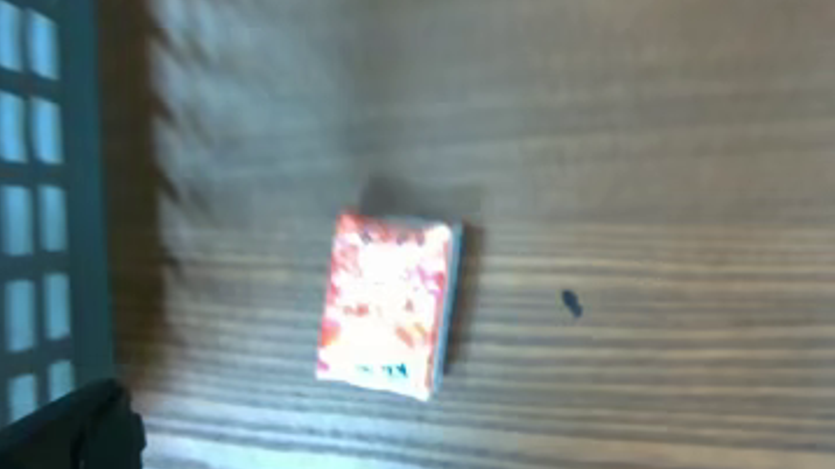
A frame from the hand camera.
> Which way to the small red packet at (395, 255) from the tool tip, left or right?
Left.
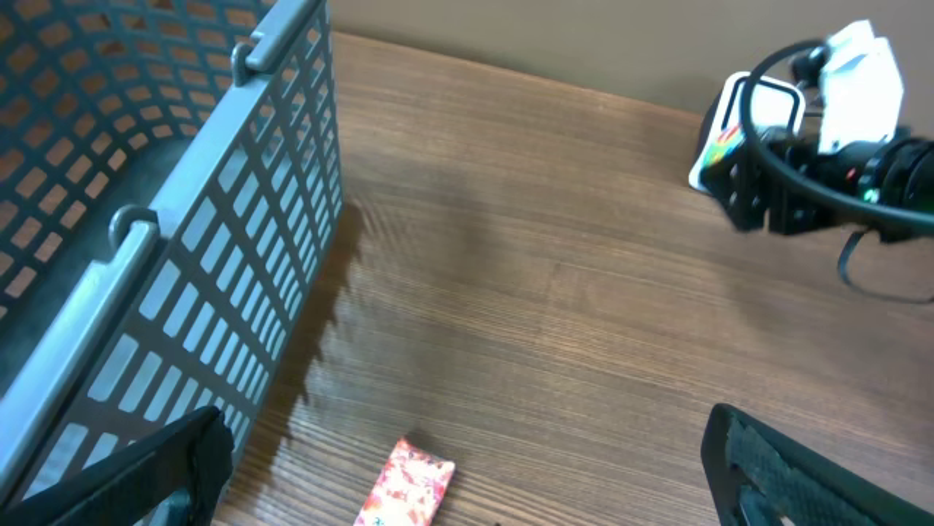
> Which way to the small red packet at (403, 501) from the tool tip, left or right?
Left.
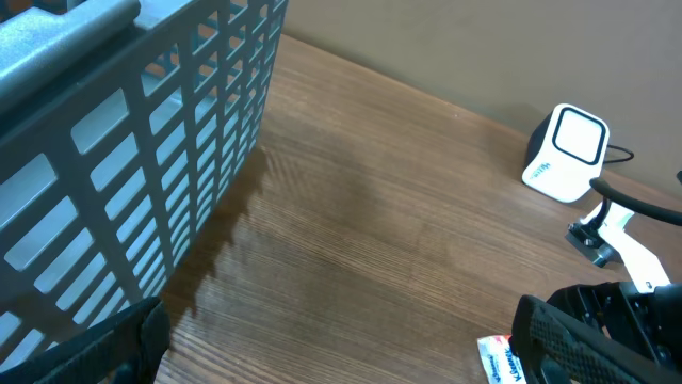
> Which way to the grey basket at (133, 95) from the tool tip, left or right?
Left.
